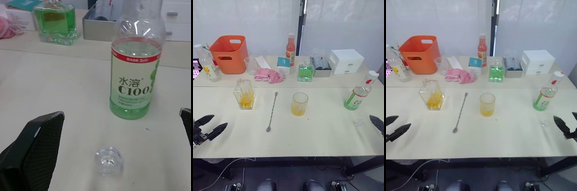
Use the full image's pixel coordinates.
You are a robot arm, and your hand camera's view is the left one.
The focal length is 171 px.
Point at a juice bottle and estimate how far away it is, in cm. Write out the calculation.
Pixel: (134, 74)
Endpoints: (111, 52), (158, 63)
Size in the image = sqrt((158 - 111)^2 + (63 - 52)^2) = 48 px
Actual size ≈ 5.9 cm
Distance from the camera = focal length * actual size / size in the image = 171 * 5.9 / 48 = 21.0 cm
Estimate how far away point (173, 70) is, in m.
0.345
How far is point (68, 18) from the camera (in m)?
0.416
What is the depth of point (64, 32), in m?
0.428
